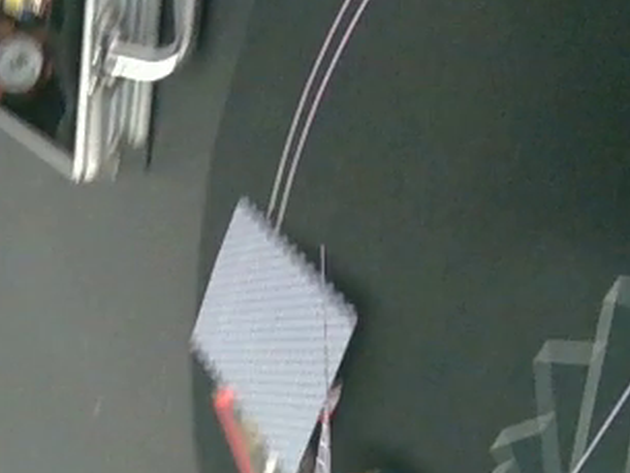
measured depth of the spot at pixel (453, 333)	8.6 inches
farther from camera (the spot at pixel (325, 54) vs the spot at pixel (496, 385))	The spot at pixel (325, 54)
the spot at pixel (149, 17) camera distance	13.2 inches
